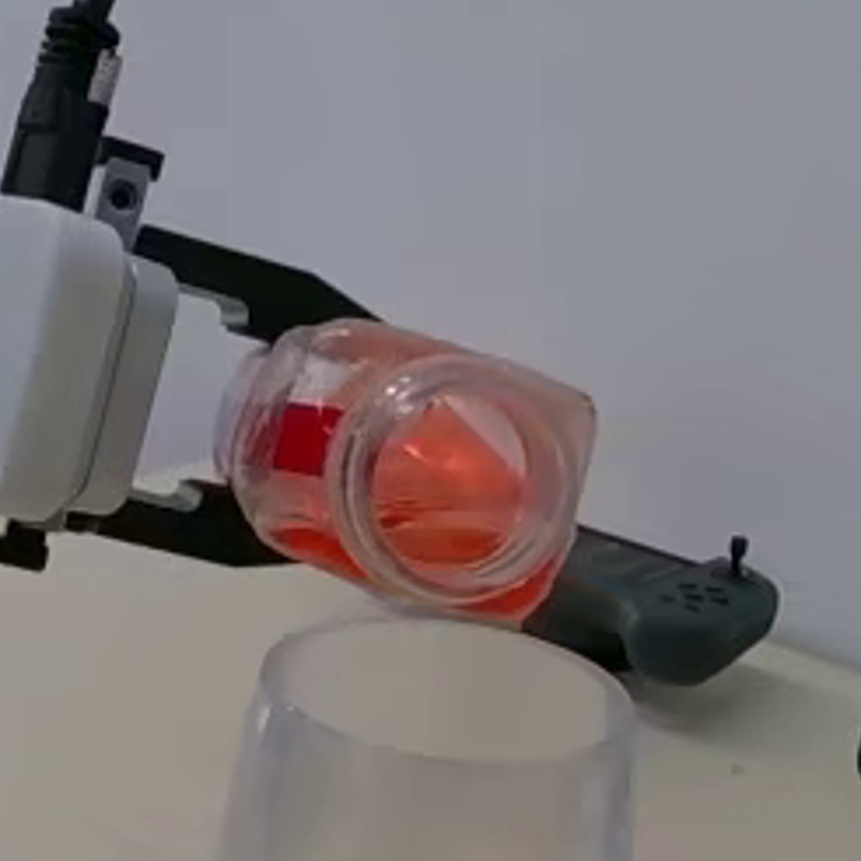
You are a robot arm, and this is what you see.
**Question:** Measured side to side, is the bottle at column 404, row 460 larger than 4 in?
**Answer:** no

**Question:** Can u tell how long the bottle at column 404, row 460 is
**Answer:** ~2.7 in

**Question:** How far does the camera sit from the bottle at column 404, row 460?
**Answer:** ~9.4 in

